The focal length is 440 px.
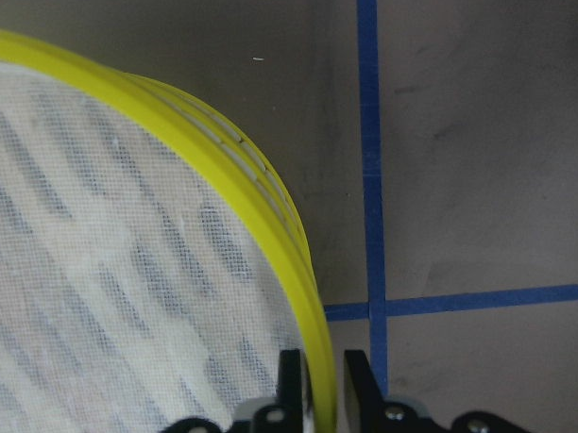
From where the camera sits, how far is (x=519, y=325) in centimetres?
25.5

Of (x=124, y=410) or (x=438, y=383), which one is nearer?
(x=124, y=410)

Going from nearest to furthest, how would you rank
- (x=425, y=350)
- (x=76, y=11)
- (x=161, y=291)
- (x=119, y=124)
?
(x=119, y=124) < (x=161, y=291) < (x=76, y=11) < (x=425, y=350)

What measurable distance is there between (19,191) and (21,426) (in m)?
0.089

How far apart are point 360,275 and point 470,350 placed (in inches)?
3.21

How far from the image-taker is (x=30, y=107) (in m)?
0.136

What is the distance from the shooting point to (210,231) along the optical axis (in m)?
0.149

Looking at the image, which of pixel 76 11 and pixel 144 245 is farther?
pixel 76 11

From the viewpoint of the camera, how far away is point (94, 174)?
146 millimetres

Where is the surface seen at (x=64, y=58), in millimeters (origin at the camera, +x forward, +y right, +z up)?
(105, -54, 38)

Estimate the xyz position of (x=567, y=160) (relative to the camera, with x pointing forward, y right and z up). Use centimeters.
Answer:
(23.7, 15.0, 3.0)

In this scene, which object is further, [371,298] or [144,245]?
[371,298]

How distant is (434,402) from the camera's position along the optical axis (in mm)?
263

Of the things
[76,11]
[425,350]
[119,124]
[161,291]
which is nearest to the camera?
[119,124]

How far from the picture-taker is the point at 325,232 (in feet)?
0.786

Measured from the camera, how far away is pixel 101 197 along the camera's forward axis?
14.8 centimetres

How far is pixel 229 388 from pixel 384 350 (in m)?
0.123

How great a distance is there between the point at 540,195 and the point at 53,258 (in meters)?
0.238

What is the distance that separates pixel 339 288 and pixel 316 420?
4.75 inches

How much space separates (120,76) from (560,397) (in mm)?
298

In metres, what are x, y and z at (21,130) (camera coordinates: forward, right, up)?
(0.141, -0.086, 0.028)

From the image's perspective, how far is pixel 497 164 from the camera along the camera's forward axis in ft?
0.774

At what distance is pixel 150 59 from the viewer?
21.9cm
